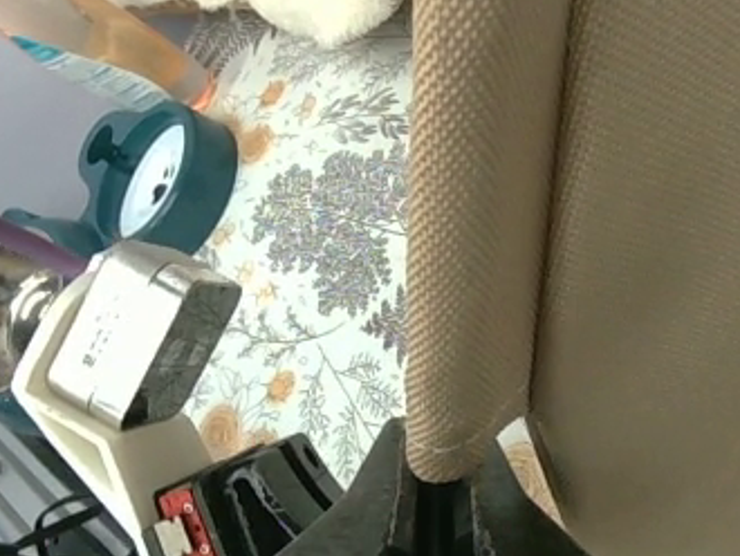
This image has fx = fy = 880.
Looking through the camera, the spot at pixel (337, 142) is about fifty-five centimetres away.
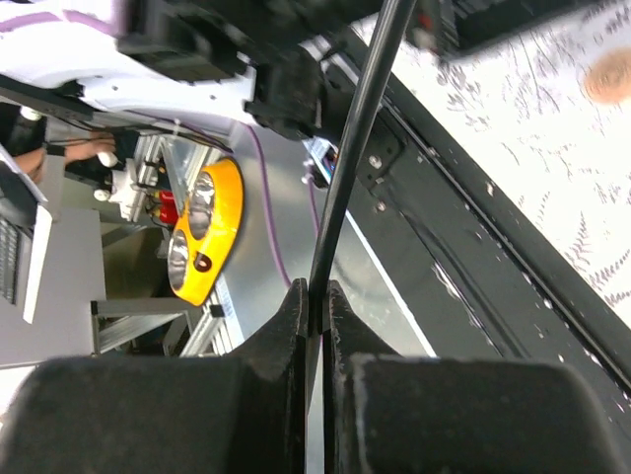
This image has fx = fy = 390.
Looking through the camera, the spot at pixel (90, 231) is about two hundred forty-four centimetres away.
